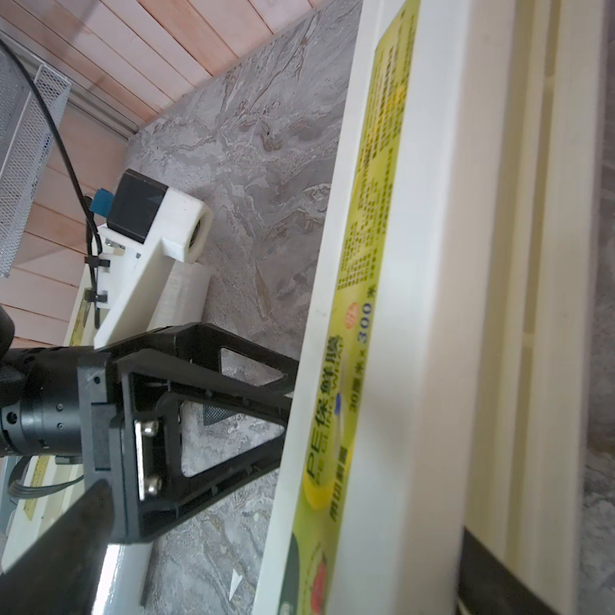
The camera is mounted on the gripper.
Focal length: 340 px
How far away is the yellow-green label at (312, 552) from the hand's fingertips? About 0.018 metres from the yellow-green label at (312, 552).
